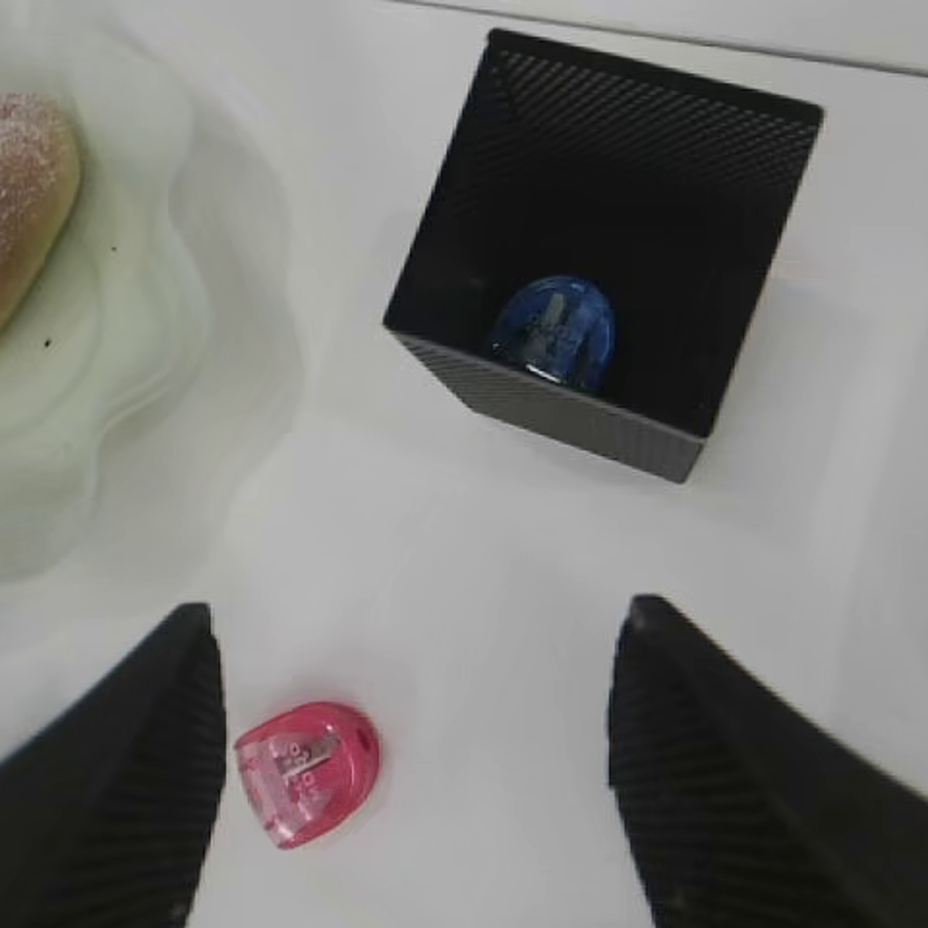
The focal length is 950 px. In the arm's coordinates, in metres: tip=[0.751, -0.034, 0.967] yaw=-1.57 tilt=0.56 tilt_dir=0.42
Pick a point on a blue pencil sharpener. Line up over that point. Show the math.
Blue pencil sharpener: pixel (555, 329)
Spot straight below the gripper: (539, 555)
Offset right in the image: about 0.007 m
Offset up in the image: about 0.066 m
Image right, in the arm's axes = (cos(yaw), sin(yaw)) = (cos(-1.57), sin(-1.57)) = (0.001, -1.000)
Image up, in the arm's axes = (-sin(yaw), cos(yaw)) = (1.000, 0.001)
Move = offset right * image right + offset up * image up = 0.007 * (0.001, -1.000) + 0.066 * (1.000, 0.001) = (0.066, -0.007) m
New position = tip + move = (0.751, -0.034) + (0.066, -0.007) = (0.817, -0.041) m
Length of the move = sqrt(0.066^2 + (-0.007)^2) = 0.066 m
Lined up before the move (within 0.02 m)? 0.066 >= 0.02, so no
